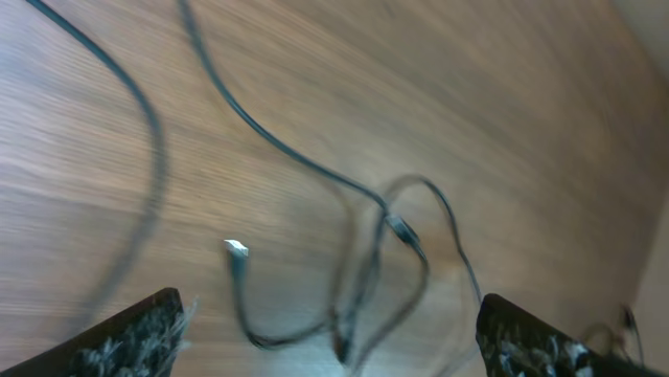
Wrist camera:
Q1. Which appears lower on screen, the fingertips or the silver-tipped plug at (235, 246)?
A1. the fingertips

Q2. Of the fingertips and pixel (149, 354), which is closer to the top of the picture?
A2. the fingertips

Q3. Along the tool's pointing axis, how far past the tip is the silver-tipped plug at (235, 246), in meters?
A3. 0.119

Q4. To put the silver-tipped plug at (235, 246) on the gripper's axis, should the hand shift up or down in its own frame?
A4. down

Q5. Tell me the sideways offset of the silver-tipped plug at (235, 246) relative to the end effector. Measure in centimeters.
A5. 6.7 to the left

